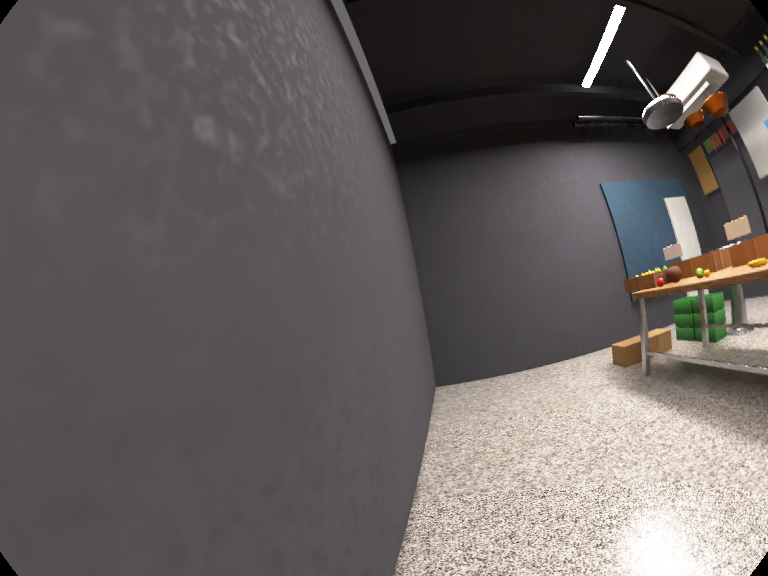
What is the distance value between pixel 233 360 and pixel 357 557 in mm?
661

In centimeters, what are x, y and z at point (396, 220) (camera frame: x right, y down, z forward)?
(12.7, -68.4, 279.0)

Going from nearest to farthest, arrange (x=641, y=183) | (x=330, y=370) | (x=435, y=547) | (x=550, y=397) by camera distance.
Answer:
(x=330, y=370) < (x=435, y=547) < (x=550, y=397) < (x=641, y=183)

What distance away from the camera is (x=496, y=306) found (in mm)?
3778

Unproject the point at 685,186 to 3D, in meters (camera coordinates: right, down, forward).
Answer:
(6.076, -2.046, 3.001)

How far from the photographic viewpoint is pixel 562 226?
3.643 metres

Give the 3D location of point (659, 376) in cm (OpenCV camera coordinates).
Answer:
(258.7, 83.1, 163.0)

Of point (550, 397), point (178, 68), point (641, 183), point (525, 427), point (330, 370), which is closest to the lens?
point (178, 68)

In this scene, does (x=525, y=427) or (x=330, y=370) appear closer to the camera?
(x=330, y=370)

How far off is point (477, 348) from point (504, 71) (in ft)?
12.956

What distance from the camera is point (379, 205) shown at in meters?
1.930

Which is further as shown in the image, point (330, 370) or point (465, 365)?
point (465, 365)

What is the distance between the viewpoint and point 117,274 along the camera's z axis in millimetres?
200

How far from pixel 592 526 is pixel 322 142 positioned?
6.200ft

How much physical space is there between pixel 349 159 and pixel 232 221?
3.408 ft

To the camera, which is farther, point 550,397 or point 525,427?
point 550,397

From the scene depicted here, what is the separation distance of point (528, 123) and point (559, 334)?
11.772ft

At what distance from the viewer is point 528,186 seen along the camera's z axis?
12.520ft

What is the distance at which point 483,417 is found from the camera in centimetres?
229.4

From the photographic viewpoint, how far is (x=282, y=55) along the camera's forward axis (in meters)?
0.649

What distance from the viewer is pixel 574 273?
11.623 ft

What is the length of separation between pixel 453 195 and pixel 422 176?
0.594 m

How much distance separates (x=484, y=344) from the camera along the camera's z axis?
3.762 meters
